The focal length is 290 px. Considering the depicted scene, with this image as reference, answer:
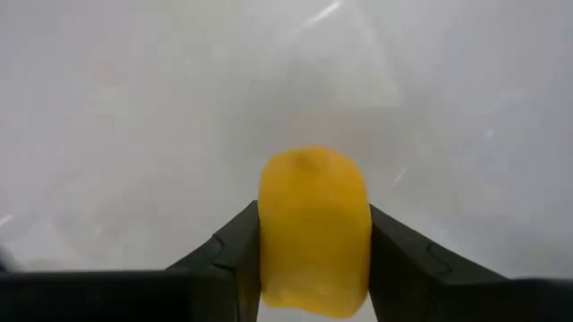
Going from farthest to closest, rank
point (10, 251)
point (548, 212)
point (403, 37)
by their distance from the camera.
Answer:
1. point (10, 251)
2. point (548, 212)
3. point (403, 37)

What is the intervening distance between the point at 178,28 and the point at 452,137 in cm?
16.4

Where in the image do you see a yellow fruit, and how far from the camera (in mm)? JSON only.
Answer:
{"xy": [313, 227], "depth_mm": 82}

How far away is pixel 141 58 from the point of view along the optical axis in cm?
16.1

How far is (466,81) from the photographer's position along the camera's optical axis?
0.156 meters

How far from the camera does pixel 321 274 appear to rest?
83 mm

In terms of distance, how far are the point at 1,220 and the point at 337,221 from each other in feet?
0.778

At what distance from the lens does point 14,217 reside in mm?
193

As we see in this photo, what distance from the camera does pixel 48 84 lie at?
0.551 ft

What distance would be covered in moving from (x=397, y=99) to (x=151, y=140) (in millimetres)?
145

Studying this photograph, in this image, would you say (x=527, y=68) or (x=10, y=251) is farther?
(x=10, y=251)

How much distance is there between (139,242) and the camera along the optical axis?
0.637ft

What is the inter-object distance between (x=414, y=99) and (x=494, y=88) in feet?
0.140

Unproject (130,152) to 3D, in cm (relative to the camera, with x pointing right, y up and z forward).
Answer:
(-9.6, 0.7, 17.7)

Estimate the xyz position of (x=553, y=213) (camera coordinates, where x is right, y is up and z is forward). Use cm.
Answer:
(16.1, -3.0, 17.3)

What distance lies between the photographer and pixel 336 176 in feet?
0.286

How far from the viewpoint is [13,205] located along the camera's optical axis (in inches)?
7.51

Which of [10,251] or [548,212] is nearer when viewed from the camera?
[548,212]
